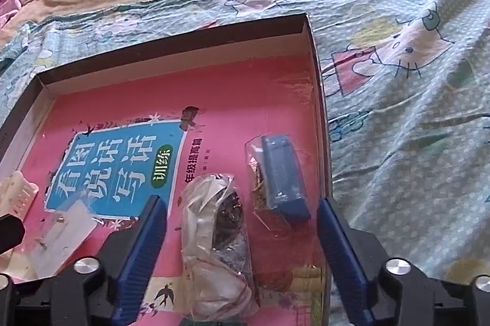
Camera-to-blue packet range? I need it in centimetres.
15.4
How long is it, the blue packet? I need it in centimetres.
4.6
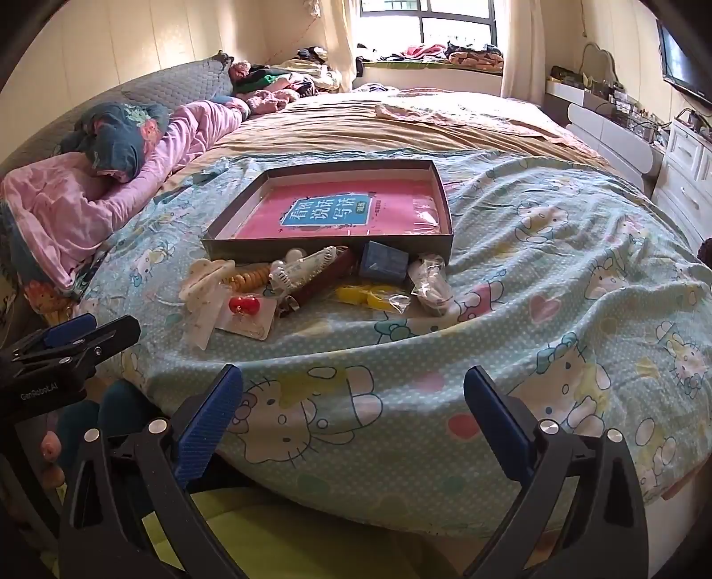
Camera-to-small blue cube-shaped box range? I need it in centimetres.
25.3
